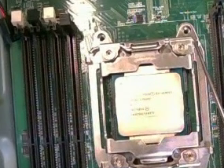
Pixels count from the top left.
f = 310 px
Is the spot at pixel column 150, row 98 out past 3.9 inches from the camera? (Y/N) Y
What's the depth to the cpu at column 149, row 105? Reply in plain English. The camera sees the cpu at column 149, row 105 at a depth of 7.6 inches.
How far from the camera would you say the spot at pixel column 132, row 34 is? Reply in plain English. Along the camera's viewing axis, the spot at pixel column 132, row 34 is 8.2 inches out.
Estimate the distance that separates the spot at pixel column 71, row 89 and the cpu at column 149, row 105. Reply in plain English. A string stretched from the spot at pixel column 71, row 89 to the cpu at column 149, row 105 would measure 2.1 inches.
